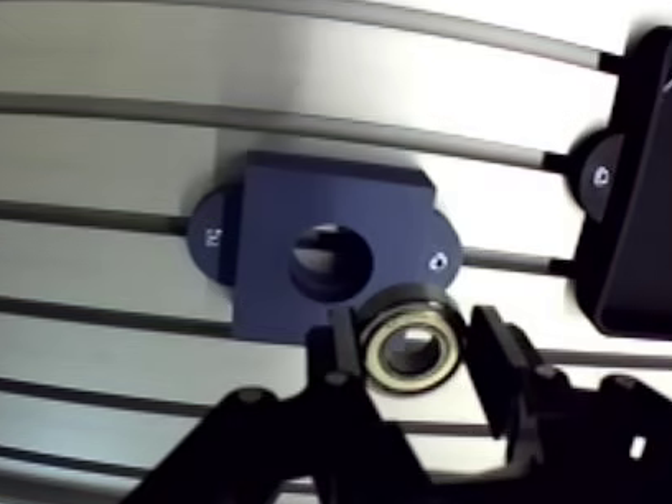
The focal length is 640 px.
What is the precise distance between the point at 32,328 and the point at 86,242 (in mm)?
58

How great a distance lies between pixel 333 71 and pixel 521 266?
0.428 feet

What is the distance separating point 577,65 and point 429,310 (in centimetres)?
15.0

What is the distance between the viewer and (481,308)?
0.565 feet

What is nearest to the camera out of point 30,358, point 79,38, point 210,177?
point 79,38

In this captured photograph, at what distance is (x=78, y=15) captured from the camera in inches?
9.01

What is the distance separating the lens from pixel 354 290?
262 mm

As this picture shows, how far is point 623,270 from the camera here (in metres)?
0.293

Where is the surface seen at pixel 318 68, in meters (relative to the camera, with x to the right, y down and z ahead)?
(-0.007, -0.074, 0.247)

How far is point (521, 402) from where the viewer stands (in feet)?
0.427

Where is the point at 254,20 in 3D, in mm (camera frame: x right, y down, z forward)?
(-31, -92, 237)

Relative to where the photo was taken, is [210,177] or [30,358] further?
[30,358]

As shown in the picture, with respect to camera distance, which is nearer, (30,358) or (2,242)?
(2,242)

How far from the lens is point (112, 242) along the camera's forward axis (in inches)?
10.64

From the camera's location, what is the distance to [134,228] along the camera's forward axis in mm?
271

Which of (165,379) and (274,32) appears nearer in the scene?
(274,32)

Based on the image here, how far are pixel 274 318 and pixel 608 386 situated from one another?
0.157 metres

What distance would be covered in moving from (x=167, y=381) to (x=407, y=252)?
137 millimetres

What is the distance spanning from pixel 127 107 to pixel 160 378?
13.2 cm

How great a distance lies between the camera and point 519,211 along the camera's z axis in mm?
279

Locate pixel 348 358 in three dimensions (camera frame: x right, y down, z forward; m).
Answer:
(0.003, 0.025, 0.147)

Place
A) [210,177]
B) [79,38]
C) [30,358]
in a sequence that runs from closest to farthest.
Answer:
[79,38], [210,177], [30,358]

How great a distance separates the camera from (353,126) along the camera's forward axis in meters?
0.264
